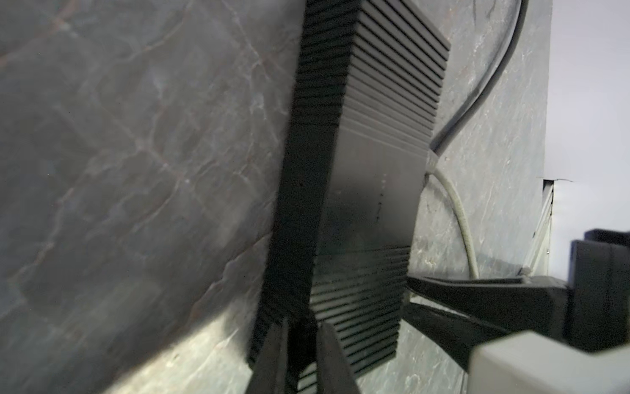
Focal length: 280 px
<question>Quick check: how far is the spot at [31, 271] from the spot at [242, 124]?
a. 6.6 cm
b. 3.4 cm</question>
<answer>a</answer>
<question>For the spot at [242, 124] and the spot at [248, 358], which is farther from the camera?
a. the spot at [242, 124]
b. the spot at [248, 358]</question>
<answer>b</answer>
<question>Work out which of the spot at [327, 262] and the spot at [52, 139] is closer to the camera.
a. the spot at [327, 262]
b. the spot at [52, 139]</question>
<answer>b</answer>
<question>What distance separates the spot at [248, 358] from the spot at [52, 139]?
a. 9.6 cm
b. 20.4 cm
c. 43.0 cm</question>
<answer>a</answer>
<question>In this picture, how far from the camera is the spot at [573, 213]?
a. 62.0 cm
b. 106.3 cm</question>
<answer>a</answer>
